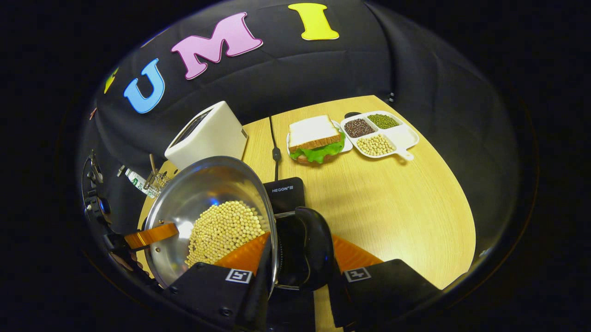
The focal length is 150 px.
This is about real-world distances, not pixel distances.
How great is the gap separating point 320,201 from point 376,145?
165mm

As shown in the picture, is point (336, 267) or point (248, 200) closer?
point (336, 267)

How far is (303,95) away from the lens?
599 mm

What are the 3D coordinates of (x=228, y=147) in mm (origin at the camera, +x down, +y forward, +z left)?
(-60, 338, 169)

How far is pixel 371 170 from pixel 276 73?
1.869ft

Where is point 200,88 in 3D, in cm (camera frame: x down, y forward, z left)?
(-41.3, 46.3, 43.1)

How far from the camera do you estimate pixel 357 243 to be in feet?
0.566

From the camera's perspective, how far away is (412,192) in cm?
18.6

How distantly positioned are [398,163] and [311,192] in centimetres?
17.7

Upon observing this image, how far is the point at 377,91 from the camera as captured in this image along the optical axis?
0.592 metres

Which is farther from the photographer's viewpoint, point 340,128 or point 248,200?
point 340,128

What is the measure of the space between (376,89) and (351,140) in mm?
579

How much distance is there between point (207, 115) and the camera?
0.293 m

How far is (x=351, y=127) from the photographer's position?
1.072 feet

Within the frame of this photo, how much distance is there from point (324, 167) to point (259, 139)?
0.804 ft

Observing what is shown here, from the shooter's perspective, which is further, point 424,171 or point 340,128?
point 340,128

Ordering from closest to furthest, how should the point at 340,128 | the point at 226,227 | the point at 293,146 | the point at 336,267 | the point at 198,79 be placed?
the point at 336,267
the point at 226,227
the point at 293,146
the point at 340,128
the point at 198,79

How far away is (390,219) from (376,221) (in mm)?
23

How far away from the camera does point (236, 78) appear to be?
481mm

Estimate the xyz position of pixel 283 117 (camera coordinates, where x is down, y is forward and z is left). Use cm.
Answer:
(-20.5, 49.1, 4.5)

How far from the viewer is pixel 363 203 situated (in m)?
0.212

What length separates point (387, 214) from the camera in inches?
7.24

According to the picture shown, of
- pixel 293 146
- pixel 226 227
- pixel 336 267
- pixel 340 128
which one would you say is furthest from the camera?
pixel 340 128
